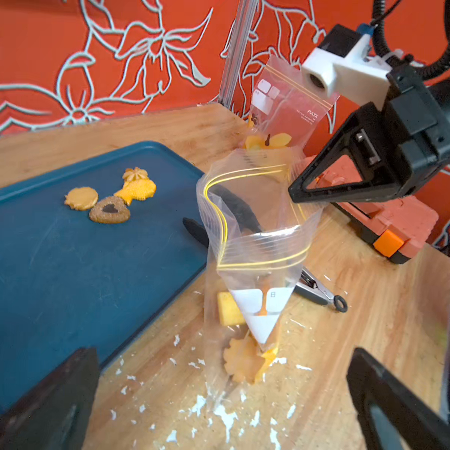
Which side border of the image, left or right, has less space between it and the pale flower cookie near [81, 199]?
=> left
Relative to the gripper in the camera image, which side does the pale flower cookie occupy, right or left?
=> left
